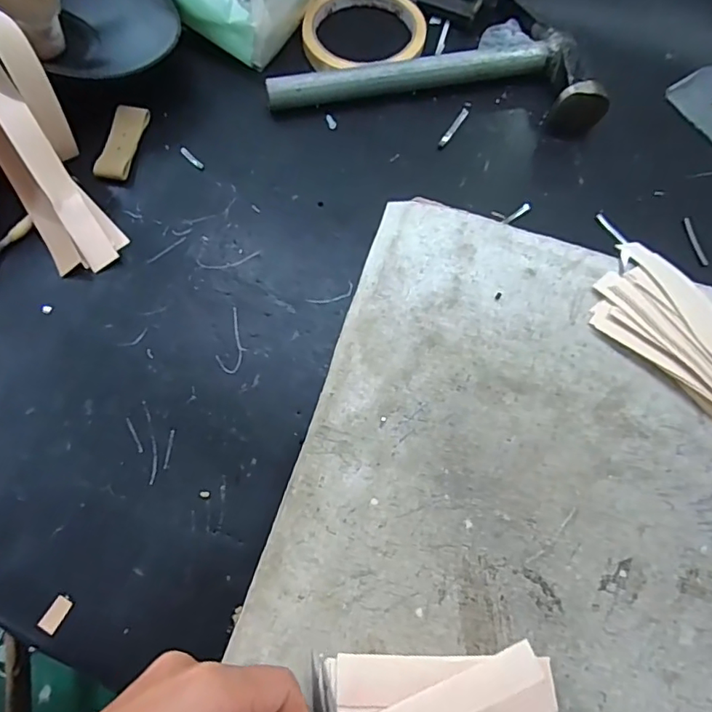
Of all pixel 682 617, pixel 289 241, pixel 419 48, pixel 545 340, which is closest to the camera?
pixel 682 617

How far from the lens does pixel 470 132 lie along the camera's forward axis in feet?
1.265

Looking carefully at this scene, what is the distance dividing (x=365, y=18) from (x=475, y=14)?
0.085 metres

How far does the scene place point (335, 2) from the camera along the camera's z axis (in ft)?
1.389

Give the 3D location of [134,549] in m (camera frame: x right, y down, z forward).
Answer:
(-0.113, 0.099, 0.265)

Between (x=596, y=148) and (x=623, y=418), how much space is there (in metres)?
0.211

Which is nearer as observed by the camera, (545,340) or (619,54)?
(545,340)

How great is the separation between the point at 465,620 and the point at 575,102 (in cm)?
33.8

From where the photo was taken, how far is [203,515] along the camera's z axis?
10.82 inches

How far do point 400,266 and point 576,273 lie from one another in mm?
103

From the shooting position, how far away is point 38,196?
12.98 inches

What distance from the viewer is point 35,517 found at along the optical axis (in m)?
0.270

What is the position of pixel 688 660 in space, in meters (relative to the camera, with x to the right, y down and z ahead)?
(0.148, 0.136, 0.239)

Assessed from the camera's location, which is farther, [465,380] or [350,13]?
[350,13]

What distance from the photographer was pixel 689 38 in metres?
0.418

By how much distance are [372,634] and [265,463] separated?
10.2 cm

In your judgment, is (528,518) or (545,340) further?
(545,340)

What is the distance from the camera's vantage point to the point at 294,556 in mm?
247

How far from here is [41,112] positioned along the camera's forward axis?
322mm

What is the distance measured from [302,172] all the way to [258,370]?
0.149 m

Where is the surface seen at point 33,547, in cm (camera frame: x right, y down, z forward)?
(-16.5, 9.7, 26.4)

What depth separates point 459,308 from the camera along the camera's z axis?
301 mm

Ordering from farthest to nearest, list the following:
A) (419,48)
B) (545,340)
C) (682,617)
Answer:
(419,48) → (545,340) → (682,617)
